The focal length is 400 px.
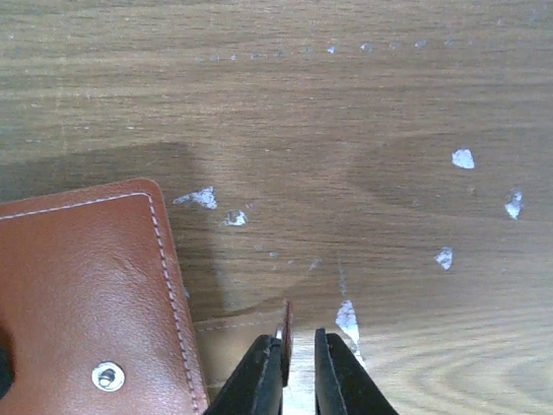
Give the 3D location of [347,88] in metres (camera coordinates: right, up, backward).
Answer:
(0.021, 0.036, -0.119)

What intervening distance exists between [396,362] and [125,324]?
84 mm

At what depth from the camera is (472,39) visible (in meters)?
0.117

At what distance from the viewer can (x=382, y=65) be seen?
11.8 centimetres

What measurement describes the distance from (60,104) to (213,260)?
66 millimetres

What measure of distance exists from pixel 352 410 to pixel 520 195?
3.75 inches

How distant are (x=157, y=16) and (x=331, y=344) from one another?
10.4 cm

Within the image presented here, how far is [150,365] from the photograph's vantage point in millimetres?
112

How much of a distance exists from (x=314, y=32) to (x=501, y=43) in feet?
0.185

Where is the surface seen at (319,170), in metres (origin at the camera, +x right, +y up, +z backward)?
(0.013, 0.011, -0.122)

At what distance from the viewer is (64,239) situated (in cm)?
11.0

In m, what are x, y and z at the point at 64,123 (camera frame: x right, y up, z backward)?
(-0.064, 0.025, -0.123)

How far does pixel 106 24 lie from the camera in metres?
0.121

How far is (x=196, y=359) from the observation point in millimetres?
113

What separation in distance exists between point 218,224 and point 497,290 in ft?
0.299

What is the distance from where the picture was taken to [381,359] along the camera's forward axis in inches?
4.94

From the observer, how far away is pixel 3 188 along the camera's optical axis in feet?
0.412

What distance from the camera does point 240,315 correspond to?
0.414 feet
